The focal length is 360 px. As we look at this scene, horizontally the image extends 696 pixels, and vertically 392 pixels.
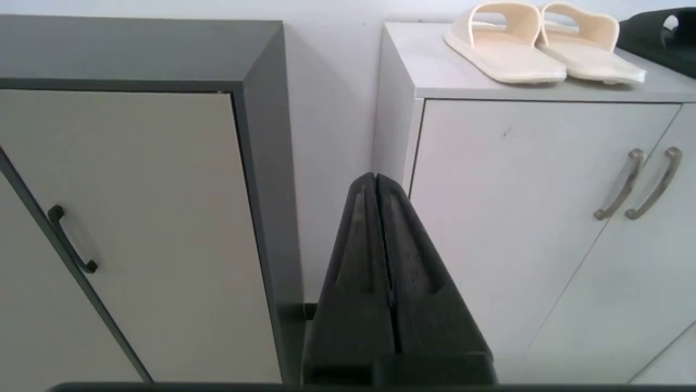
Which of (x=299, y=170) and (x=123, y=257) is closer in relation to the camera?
(x=123, y=257)

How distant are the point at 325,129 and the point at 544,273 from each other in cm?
46.0

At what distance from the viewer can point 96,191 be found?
1.429 feet

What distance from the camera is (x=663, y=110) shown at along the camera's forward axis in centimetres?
36.9

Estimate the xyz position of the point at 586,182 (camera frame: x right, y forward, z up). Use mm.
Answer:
(288, 421, 22)

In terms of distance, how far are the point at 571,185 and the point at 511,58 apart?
0.17m

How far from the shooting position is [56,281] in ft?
1.75

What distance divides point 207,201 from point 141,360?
0.43 meters

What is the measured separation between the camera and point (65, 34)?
492 mm

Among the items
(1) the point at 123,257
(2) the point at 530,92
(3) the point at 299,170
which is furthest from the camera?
(3) the point at 299,170

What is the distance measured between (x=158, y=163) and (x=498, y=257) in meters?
0.46

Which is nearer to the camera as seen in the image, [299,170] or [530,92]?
[530,92]

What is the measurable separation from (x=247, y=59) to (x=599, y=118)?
1.347 ft

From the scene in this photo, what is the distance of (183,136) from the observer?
0.39m

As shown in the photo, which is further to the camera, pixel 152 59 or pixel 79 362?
pixel 79 362

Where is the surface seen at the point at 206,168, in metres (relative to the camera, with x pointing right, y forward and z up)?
(-0.169, 0.417, 0.039)

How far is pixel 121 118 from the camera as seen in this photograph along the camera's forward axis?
15.02 inches

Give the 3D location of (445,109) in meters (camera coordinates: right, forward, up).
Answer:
(0.100, 0.362, 0.094)

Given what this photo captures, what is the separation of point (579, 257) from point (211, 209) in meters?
0.52

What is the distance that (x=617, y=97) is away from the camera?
14.26 inches

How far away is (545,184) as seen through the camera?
1.381ft

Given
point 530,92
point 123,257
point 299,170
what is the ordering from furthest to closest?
point 299,170 → point 123,257 → point 530,92

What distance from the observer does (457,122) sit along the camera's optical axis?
36.9cm
